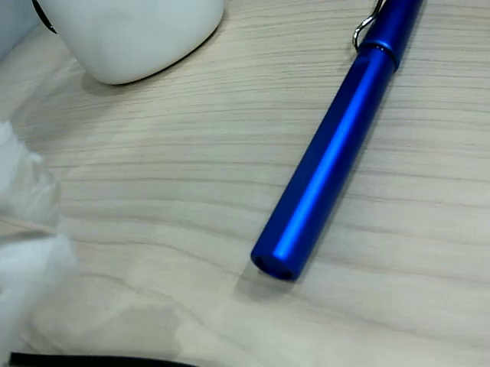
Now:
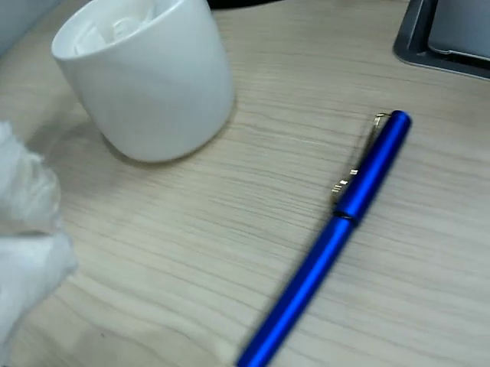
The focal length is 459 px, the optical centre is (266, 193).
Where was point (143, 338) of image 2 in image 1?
[114, 264]
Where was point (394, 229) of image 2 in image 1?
[442, 68]
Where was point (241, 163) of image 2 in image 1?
[239, 54]
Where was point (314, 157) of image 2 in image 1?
[325, 30]
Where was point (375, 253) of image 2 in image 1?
[427, 92]
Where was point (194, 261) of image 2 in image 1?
[185, 155]
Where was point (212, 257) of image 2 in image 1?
[208, 144]
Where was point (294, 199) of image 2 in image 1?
[309, 66]
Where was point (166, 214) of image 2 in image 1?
[150, 121]
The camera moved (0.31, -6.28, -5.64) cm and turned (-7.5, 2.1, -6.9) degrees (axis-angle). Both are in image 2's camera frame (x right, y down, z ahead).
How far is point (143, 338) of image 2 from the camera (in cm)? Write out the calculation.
Match in image 1: (114, 264)
Lens distortion: too large to triangulate
Estimated depth: about 17.8 cm
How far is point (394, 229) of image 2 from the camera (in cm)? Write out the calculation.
Match in image 1: (442, 68)
Lens distortion: too large to triangulate
Estimated depth: about 17.8 cm
